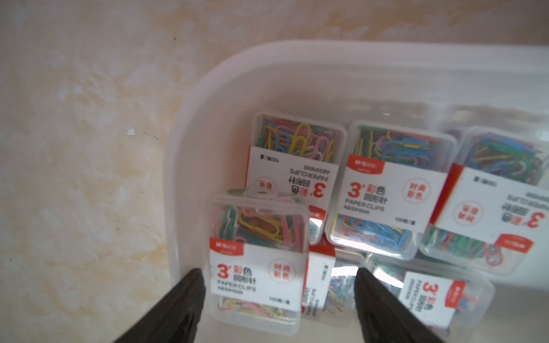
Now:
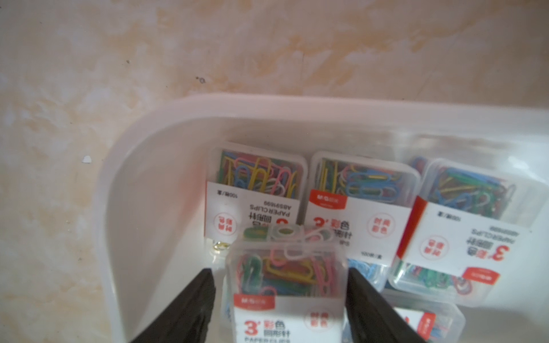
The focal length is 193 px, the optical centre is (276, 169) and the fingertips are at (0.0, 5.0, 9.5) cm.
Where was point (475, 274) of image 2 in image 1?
[509, 242]
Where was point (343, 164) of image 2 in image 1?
[380, 132]
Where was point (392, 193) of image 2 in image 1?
[426, 162]
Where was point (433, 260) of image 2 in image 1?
[467, 226]
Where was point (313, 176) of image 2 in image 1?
[352, 142]
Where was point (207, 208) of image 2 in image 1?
[249, 172]
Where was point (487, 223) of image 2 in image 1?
[524, 189]
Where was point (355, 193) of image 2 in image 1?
[391, 160]
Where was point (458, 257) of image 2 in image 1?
[492, 224]
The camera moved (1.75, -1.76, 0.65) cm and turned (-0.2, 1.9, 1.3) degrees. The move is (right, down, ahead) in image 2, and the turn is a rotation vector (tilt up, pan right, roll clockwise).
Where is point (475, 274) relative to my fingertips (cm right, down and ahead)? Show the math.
Same point in image 1: (509, 242)
Lens distortion: small
Without the rotation = (509, 242) rotated by (0.2, -1.9, -1.3) degrees = (495, 233)
Shift in y = 233 - 274 = -41 px
Pixels from centre = 233 - 169 = 64 px
Depth = (focal length × move down - pixels from centre × move ahead) / shift = (193 × (-1.76) - 64 × 0.65) / (-41) = (-339.68 - 41.6) / (-41) = -381.28 / (-41) = 9.3 cm
Right of the camera ≈ 9.7 cm
Down from the camera ≈ 4.8 cm
Offset = (right, down, depth) - fingertips = (9.7, 4.8, 9.3) - (0.0, 5.0, 9.5) = (9.7, -0.2, -0.2) cm
Is that point where the fingertips would close? no
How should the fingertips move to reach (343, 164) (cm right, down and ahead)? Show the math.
Same point in image 1: (380, 132)
Lens distortion: small
Without the rotation = (380, 132) rotated by (0.2, -1.9, -1.3) degrees = (371, 130)
Shift in y = 130 - 164 = -34 px
Pixels from centre = 130 - 169 = -39 px
Depth = (focal length × move down - pixels from centre × move ahead) / shift = (193 × (-1.76) - (-39) × 0.65) / (-34) = (-339.68 - (-25.35)) / (-34) = -314.33 / (-34) = 9.2 cm
Right of the camera = (x - centre x) × depth / focal length = (343 - 276) × 9.2 / 193 = 3.2 cm
Down from the camera = (y - centre y) × depth / focal length = (164 - 169) × 9.2 / 193 = -0.2 cm
Offset = (right, down, depth) - fingertips = (3.2, -0.2, 9.2) - (0.0, 5.0, 9.5) = (3.2, -5.2, -0.3) cm
Is that point where the fingertips would close? no
